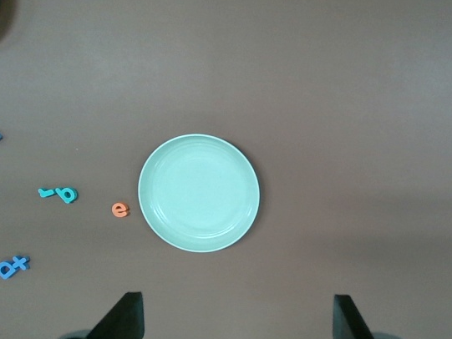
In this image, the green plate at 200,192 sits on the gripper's left.
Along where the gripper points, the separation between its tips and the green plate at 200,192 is 0.384 m.
